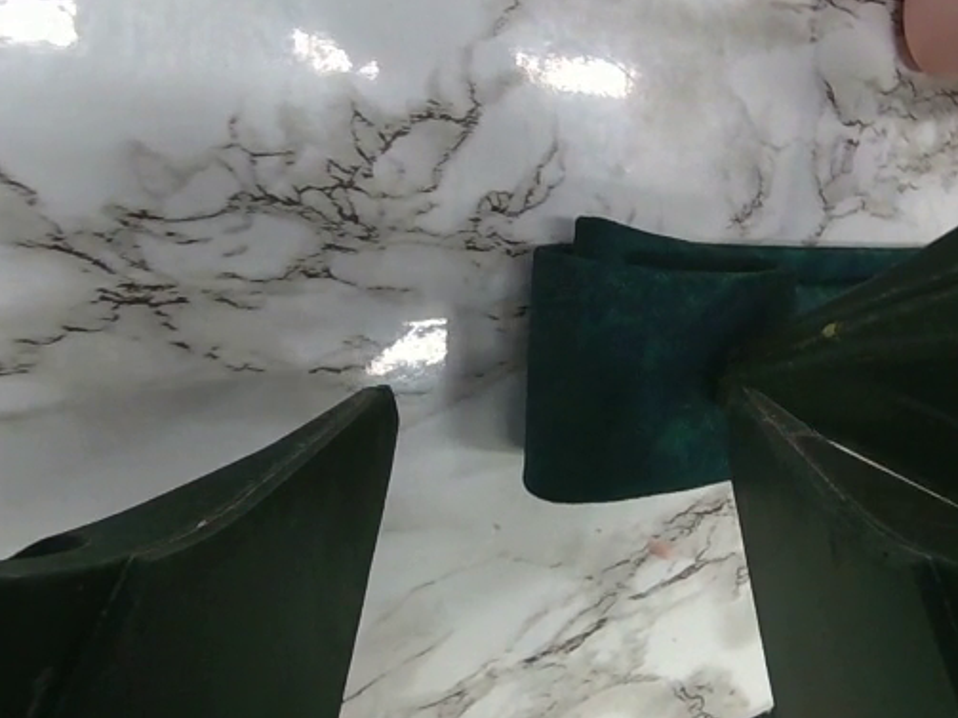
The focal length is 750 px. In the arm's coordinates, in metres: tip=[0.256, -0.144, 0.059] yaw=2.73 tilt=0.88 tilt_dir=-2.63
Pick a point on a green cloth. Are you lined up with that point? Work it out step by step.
Green cloth: pixel (640, 315)
Where the gripper would land if it went straight down: (453, 354)
Error right in the picture ≈ 0.027 m
Error up in the picture ≈ 0.013 m
Picture right, in the arm's axes = (cos(yaw), sin(yaw)) = (cos(2.73), sin(2.73)) = (-0.916, 0.400)
Picture up, in the arm's axes = (-sin(yaw), cos(yaw)) = (-0.400, -0.916)
Move = error right × picture right + error up × picture up = 0.027 × (-0.916, 0.400) + 0.013 × (-0.400, -0.916) = (-0.030, -0.001) m
Target = tip + move = (0.256, -0.144) + (-0.030, -0.001) = (0.226, -0.145) m
Length of the move = √((-0.030)² + (-0.001)²) = 0.030 m
Lined up (within 0.02 m)? 0.030 ≥ 0.02, so no
